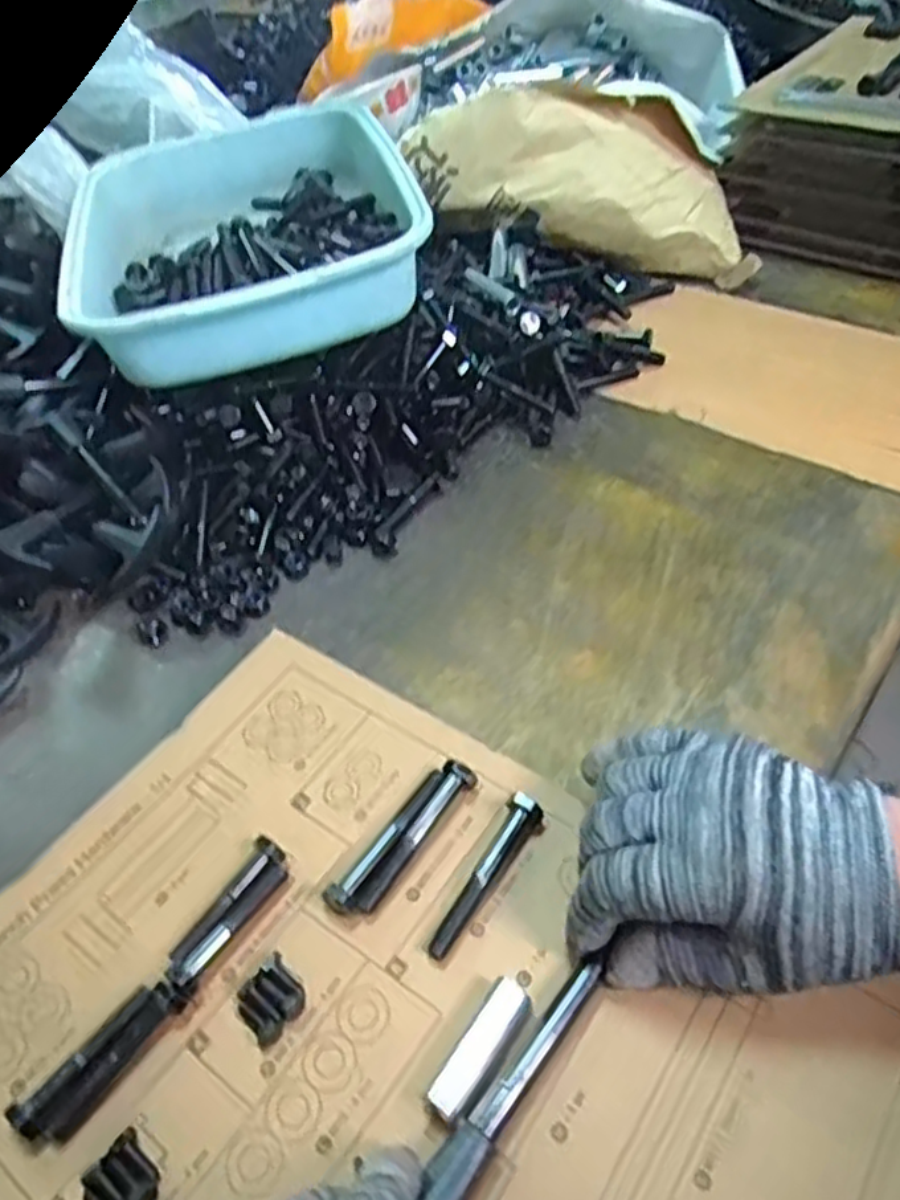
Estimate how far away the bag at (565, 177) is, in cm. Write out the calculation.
Opposite edges: (401, 152), (757, 258)
Real span ≈ 31.6 cm
Span in pixels = √((757 − 401)² + (258 − 152)²) = 371 px
Focal length ≈ 850 px
Depth = focal length × real span / span in pixels = 850 × 31.6 / 371 = 72.4 cm
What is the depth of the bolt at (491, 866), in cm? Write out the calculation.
Opposite edges: (532, 798), (439, 962)
Real span ≈ 8.0 cm
Span in pixels = √((532 − 439)² + (962 − 798)²) = 189 px
Depth = focal length × real span / span in pixels = 850 × 8.0 / 189 = 36.0 cm
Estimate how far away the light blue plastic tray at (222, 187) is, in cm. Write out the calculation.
Opposite edges: (57, 307), (431, 210)
Real span ≈ 27.8 cm
Span in pixels = √((431 − 57)² + (307 − 210)²) = 386 px
Depth = focal length × real span / span in pixels = 850 × 27.8 / 386 = 61.2 cm
